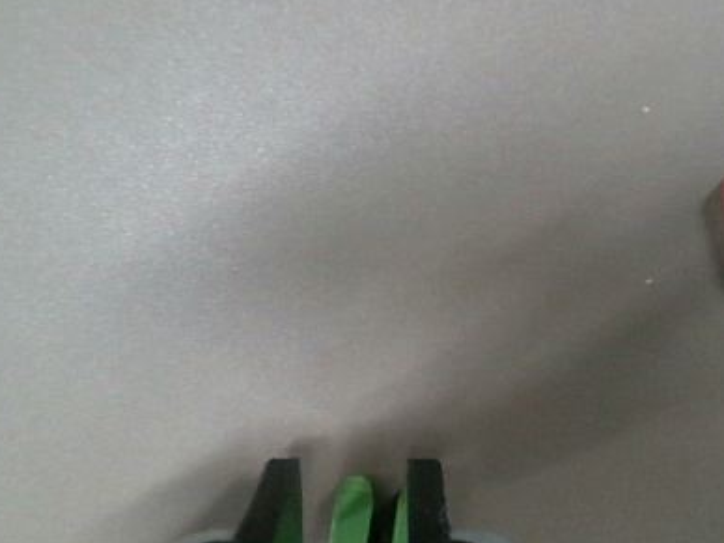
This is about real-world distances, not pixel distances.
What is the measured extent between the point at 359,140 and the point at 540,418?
0.254 ft

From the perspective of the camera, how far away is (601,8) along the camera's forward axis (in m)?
0.16

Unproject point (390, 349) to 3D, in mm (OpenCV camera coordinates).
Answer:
(7, 18, 169)

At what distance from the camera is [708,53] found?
0.525ft

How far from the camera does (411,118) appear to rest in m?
0.16

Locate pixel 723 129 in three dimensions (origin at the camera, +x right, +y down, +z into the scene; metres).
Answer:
(0.084, -0.033, 0.162)

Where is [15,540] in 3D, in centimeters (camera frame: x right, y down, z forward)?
(-8.0, 6.2, 17.4)

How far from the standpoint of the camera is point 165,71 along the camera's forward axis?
0.530ft

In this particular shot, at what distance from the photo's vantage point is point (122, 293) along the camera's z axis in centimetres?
16.8

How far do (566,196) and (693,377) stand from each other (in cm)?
5.3

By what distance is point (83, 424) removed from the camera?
0.17 meters

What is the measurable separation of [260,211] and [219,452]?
5.7 centimetres

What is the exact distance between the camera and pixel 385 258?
16.6cm

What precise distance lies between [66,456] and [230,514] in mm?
40

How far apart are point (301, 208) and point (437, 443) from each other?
0.208ft

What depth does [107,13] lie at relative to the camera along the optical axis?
0.525ft

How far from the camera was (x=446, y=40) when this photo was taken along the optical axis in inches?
6.31
